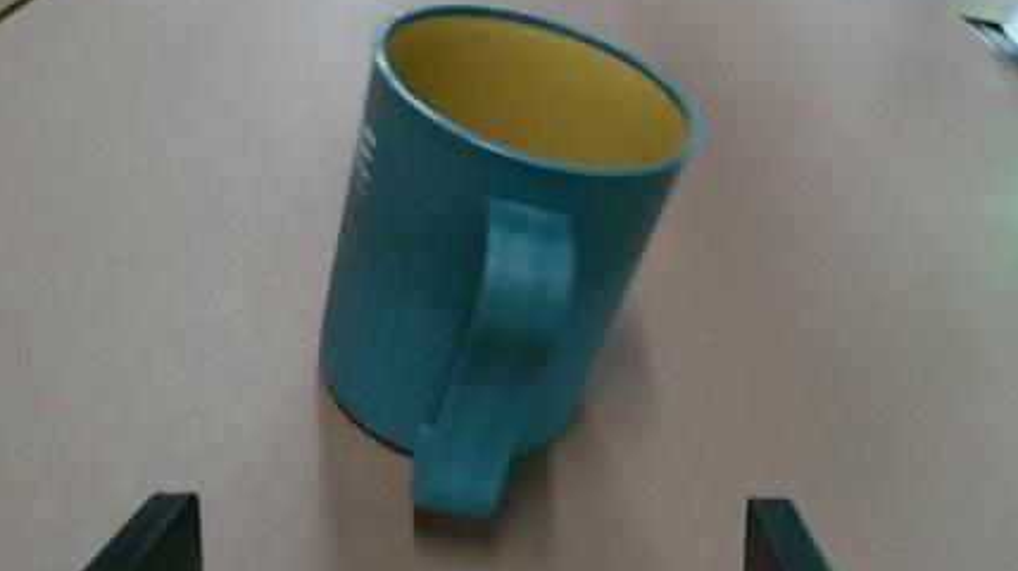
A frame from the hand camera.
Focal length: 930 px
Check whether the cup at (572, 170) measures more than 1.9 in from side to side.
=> yes
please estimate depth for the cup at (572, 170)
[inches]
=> 7.3 in
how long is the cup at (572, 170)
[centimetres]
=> 11.7 cm
